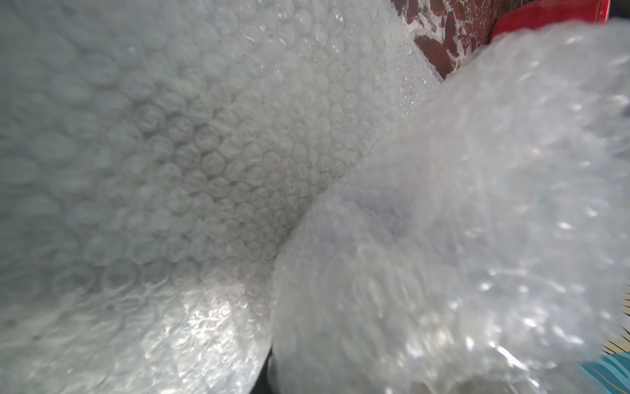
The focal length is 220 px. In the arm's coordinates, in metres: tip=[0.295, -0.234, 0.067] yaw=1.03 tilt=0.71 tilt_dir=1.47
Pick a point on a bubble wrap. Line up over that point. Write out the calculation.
Bubble wrap: at (184, 115)
Where the gripper would land: (268, 276)
Gap right in the image ≈ -0.034 m
Gap up in the image ≈ 0.082 m
Image right, in the arm's axes = (cos(yaw), sin(yaw)) = (cos(1.03), sin(1.03)) = (0.515, 0.857)
Image up, in the arm's axes = (-sin(yaw), cos(yaw)) = (-0.857, 0.515)
Move = gap right * image right + gap up * image up = -0.034 * (0.515, 0.857) + 0.082 * (-0.857, 0.515) = (-0.088, 0.013) m
Goal = tip + move = (0.295, -0.234) + (-0.088, 0.013) = (0.207, -0.221) m
Distance to move = sqrt((-0.088)^2 + 0.013^2) = 0.089 m
Lined up before the move (within 0.02 m)? 0.089 >= 0.02, so no
